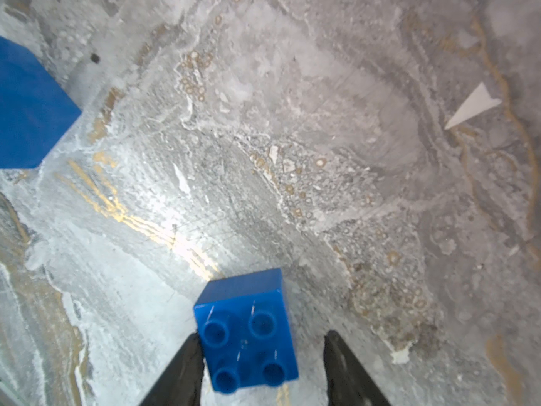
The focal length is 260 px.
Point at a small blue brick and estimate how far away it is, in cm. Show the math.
Pixel: (240, 312)
Edges: (201, 340), (289, 325)
Span in pixels = sqrt((289 - 201)^2 + (340 - 325)^2) = 89 px
Physical span ≈ 2.9 cm
Depth = focal length * physical span / span in pixels = 260 * 2.9 / 89 = 8.5 cm
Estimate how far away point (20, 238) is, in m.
0.11
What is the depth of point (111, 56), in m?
0.10
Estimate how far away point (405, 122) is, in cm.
9.8
